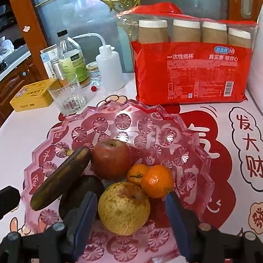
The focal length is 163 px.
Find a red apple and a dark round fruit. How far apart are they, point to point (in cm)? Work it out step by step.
Red apple: at (112, 158), depth ≈ 23.5 cm
Dark round fruit: at (80, 193), depth ≈ 20.7 cm
Difference across the image ≈ 6.1 cm
Depth difference = 23.5 - 20.7 = 2.8 cm
Distance = √(difference across the image² + depth difference²) = √(6.1² + 2.8²) = 6.7 cm
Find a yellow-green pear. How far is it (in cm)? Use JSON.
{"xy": [124, 209], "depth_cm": 17.5}
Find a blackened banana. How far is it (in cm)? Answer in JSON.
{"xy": [61, 181], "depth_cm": 18.6}
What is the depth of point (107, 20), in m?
0.380
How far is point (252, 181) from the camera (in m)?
0.231
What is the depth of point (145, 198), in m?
0.200
